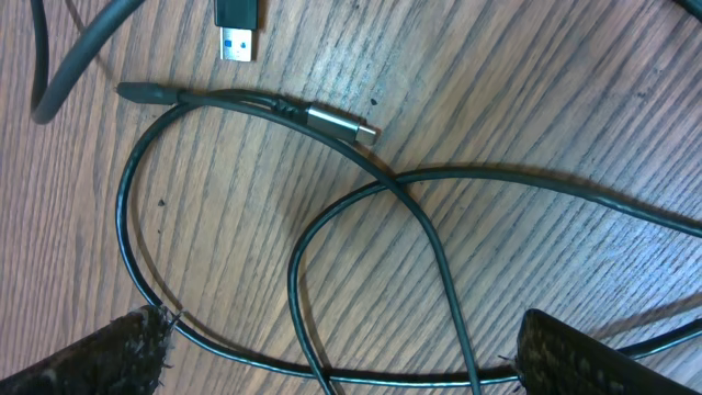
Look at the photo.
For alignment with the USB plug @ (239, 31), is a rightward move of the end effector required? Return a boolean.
false

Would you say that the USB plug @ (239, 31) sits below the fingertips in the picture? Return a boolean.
False.

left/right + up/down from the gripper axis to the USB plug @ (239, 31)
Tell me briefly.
It's 2 in left and 3 in up.

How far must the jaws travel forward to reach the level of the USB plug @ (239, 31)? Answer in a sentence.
The remaining forward travel before the fingers are even with the USB plug @ (239, 31) is 3 in.

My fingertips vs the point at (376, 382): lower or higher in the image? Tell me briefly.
The fingertips are higher in the image.

